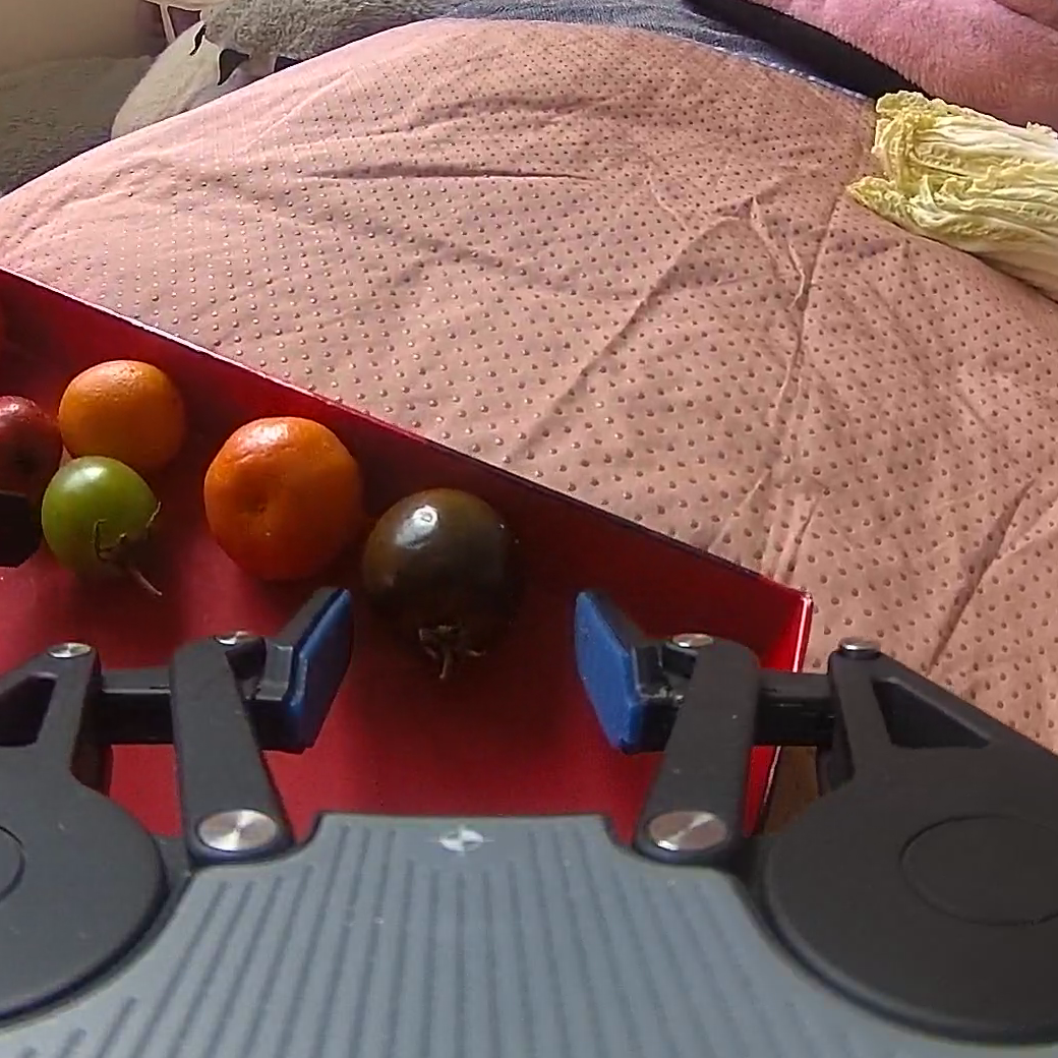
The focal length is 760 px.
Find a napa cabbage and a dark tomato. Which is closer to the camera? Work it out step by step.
Napa cabbage: at (1057, 247), depth ≈ 26.0 cm
Dark tomato: at (442, 568), depth ≈ 15.5 cm
Depths: 15.5 < 26.0
Answer: dark tomato
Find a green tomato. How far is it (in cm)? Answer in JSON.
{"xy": [96, 514], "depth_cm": 16.4}
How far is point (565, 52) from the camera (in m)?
0.395
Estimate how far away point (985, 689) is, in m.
0.162
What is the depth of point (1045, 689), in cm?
15.9
